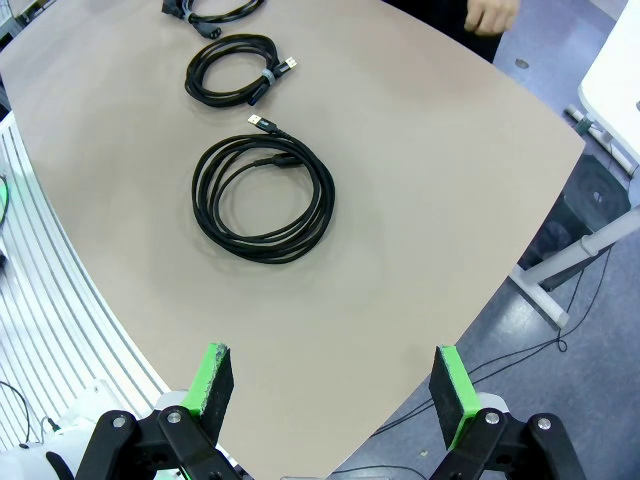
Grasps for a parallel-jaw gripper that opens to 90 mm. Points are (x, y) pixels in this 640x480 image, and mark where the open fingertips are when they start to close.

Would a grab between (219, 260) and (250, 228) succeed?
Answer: Yes

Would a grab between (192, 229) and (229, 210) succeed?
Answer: Yes

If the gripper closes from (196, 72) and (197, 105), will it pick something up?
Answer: No

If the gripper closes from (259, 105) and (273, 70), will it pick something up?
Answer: No

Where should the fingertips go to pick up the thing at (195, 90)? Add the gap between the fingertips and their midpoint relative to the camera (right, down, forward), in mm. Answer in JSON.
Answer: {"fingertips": [[259, 64], [285, 55]], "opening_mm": 39, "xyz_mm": [-69, -264, 457]}

